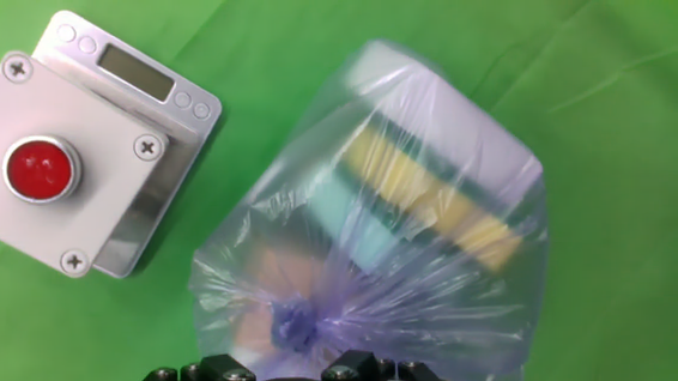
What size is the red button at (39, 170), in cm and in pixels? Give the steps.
Real span ≈ 2.4 cm
Opposite edges: (39, 140), (39, 199)
Apparent span = 199 - 140 = 59 px
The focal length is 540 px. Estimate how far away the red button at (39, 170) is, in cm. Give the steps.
Distance from the camera = focal length × real span / apparent span = 540 × 2.4 / 59 = 22.0 cm
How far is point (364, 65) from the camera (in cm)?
28.9
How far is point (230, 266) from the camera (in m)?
0.278
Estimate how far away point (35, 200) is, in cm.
22.1
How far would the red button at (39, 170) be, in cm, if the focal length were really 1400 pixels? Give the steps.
Distance from the camera = focal length × real span / apparent span = 1400 × 2.4 / 59 = 56.9 cm
